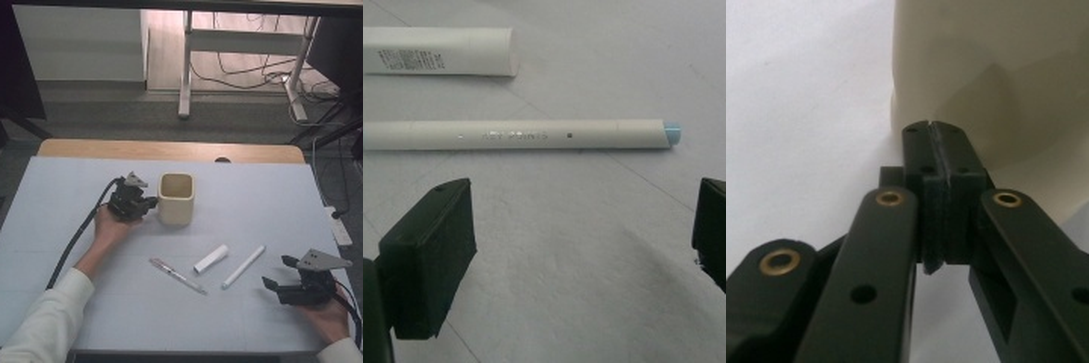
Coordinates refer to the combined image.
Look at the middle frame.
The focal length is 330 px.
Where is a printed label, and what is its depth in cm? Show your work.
Pixel: (433, 50)
Opposite edges: (381, 60), (444, 60)
Apparent span = 444 − 381 = 63 px
Actual span ≈ 3.5 cm
Depth = focal length × actual span / apparent span = 330 × 3.5 / 63 = 18.3 cm
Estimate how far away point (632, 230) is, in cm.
12.8
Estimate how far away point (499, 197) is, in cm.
13.7
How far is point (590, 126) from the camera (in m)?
0.145
